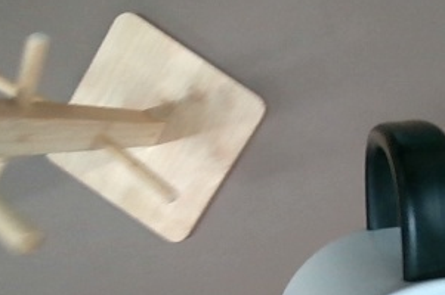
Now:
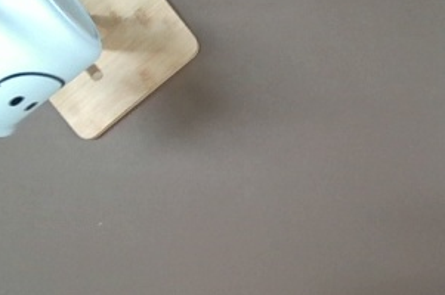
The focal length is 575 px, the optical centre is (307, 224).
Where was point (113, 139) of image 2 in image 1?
[205, 232]
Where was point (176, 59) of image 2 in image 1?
[246, 125]
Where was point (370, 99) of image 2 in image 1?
out of view
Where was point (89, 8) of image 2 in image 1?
[138, 103]
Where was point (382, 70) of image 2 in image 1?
out of view
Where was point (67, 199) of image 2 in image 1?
out of view
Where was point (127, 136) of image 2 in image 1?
[219, 224]
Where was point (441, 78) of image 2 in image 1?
out of view
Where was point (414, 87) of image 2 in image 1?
out of view
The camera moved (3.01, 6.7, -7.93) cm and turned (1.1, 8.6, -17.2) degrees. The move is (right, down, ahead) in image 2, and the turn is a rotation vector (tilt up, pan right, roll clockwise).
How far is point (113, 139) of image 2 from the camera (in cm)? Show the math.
Match in image 1: (205, 232)
Lens distortion: small
Corrected for the turn = (205, 232) rotated by (-1.1, -8.6, 17.2) degrees = (115, 198)
Parallax in y = 198 − 139 = 59 px
Pixels from centre = 198 − 224 = -26 px
Depth = (focal length × move down − pixels from centre × move ahead) / parallax = (575 × 6.7 − (-26) × (-7.93)) / 59 = (3852.5 − 206.18) / 59 = 3646.32 / 59 = 61.8 cm
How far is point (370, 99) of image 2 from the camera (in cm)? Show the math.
Match in image 1: out of view, so can't triangulate
Depth ≈ 60.4 cm
